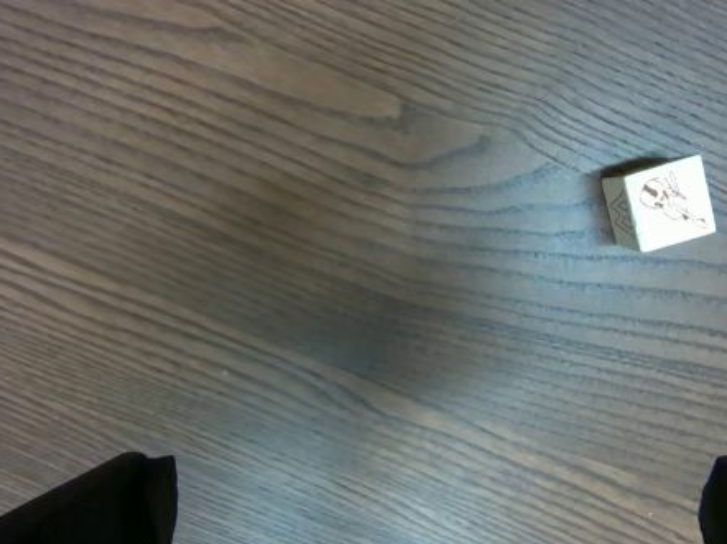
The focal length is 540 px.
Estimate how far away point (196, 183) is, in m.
0.236
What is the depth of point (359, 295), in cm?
24.4
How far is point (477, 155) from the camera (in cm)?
23.1
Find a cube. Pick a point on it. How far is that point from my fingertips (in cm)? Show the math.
Where the fingertips would meet: at (412, 486), depth ≈ 9.5 cm
Cube: at (658, 202), depth ≈ 20.3 cm
Forward = object depth - fingertip depth = 20.3 - 9.5 = 10.8 cm
Right of the fingertips ≈ 9.3 cm
Down from the fingertips ≈ -7.0 cm
Distance = √(forward² + right² + down²) = √(10.8² + 9.3² + (-7.0)²) = 15.9 cm
